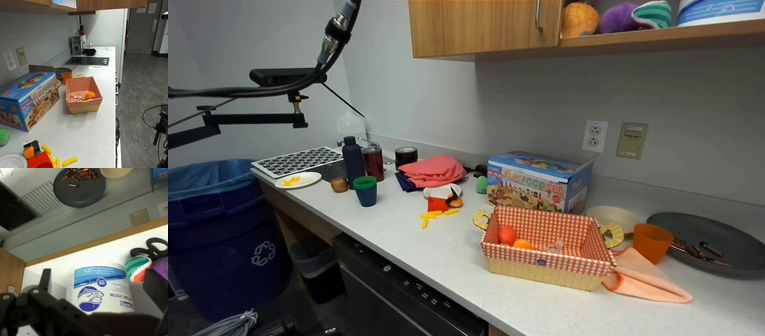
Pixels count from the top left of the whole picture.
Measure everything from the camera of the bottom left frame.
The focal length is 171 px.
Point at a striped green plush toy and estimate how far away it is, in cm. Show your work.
Position in the image: (136, 267)
Endpoints: (129, 280), (142, 255)
Size in the image = √((142 − 129)² + (280 − 255)²) = 28 px
Real size ≈ 6.3 cm
Distance = focal length × real size / size in the image = 171 × 6.3 / 28 = 38.5 cm
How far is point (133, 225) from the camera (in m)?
0.737
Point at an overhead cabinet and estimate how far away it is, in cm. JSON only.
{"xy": [111, 237], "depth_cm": 35.3}
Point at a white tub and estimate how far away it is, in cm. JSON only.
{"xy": [101, 290], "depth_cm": 38.6}
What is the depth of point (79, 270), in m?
0.438
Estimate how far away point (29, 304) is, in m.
0.112
